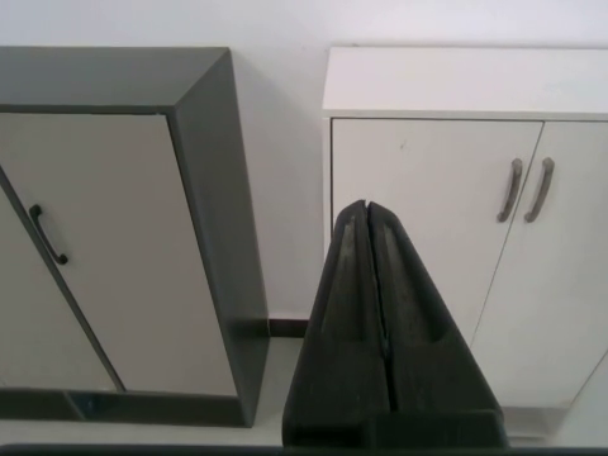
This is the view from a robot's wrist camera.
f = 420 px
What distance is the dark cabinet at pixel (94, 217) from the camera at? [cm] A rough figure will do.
61
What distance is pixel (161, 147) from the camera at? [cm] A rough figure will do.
53
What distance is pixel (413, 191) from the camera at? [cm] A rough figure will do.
53
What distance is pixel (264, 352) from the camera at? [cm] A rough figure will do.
106
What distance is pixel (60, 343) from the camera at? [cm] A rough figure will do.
81
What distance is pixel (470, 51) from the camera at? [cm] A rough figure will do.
66
